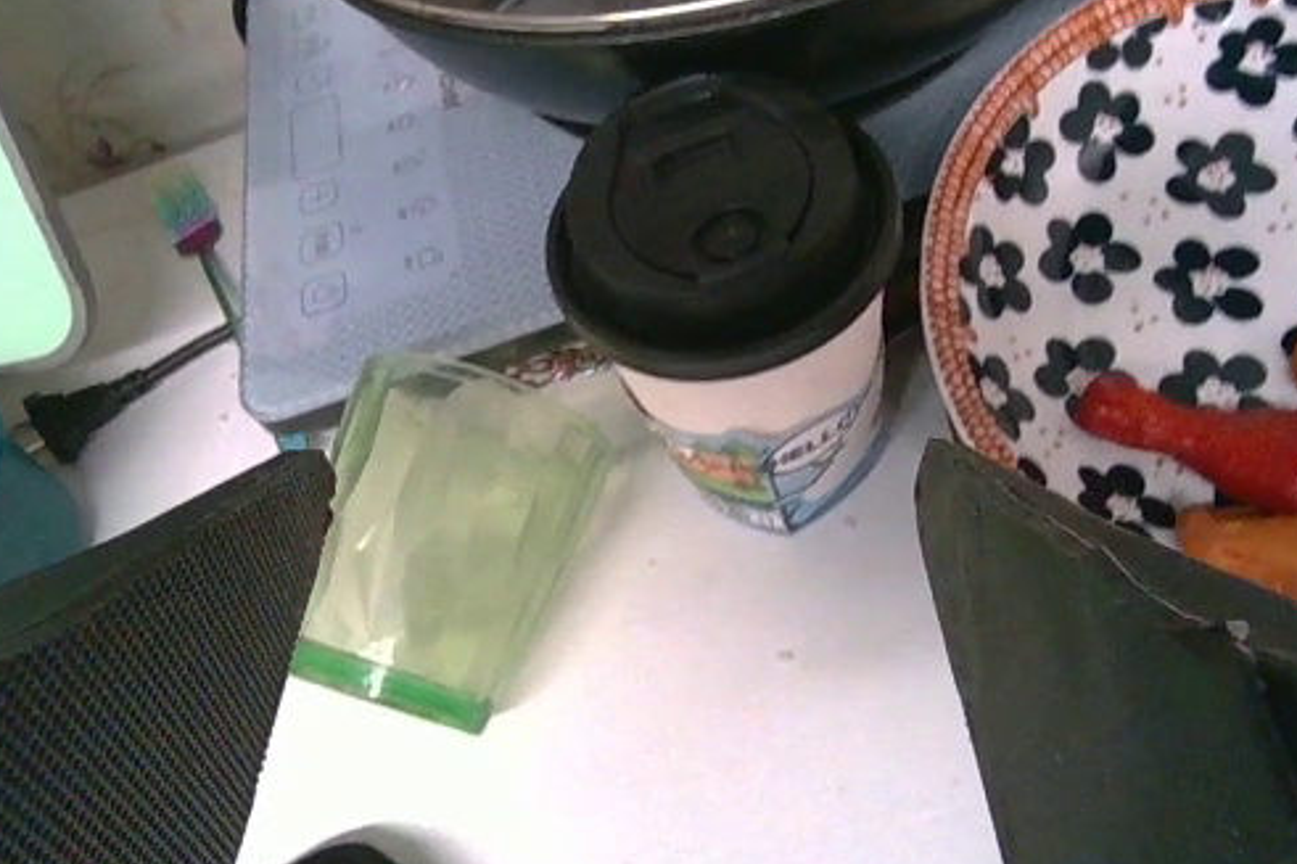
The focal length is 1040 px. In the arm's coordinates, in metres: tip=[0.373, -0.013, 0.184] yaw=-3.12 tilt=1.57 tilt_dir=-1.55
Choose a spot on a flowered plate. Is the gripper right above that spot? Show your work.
Flowered plate: pixel (1211, 167)
Spot straight below the gripper: (776, 811)
Offset right in the picture ≈ 0.148 m
Offset up in the picture ≈ 0.150 m
Picture right, in the arm's axes = (cos(yaw), sin(yaw)) = (cos(-3.12), sin(-3.12)) = (-1.000, -0.022)
Picture up, in the arm's axes = (-sin(yaw), cos(yaw)) = (0.022, -1.000)
Move = offset right * picture right + offset up * picture up = 0.148 * (-1.000, -0.022) + 0.150 * (0.022, -1.000) = (-0.145, -0.153) m
Goal = tip + move = (0.373, -0.013) + (-0.145, -0.153) = (0.228, -0.166) m
Length of the move = sqrt((-0.145)^2 + (-0.153)^2) = 0.211 m
Lined up (within 0.02 m)? 0.211 >= 0.02, so no
